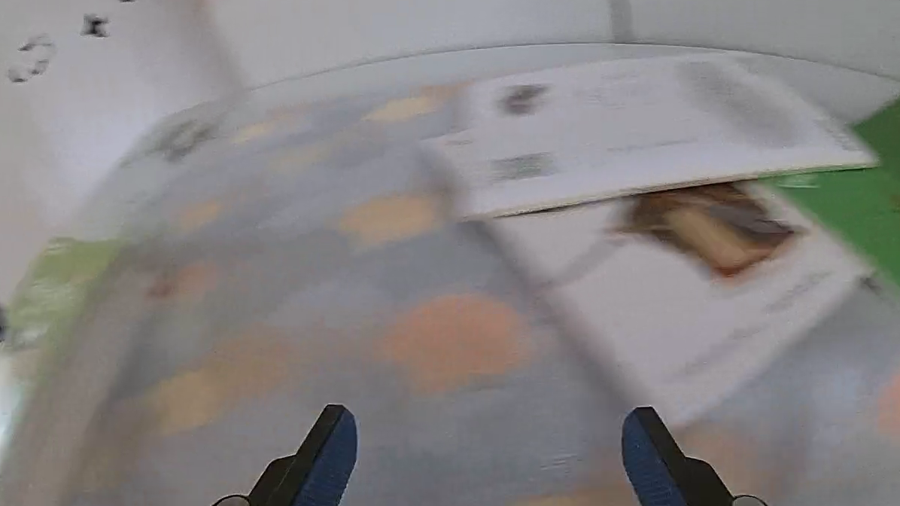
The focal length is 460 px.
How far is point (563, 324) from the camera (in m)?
0.161
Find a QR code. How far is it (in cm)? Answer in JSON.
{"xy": [528, 166], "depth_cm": 22.1}
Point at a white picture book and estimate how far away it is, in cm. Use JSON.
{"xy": [570, 135], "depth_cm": 23.1}
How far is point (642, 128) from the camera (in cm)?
22.3
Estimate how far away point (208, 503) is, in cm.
14.3
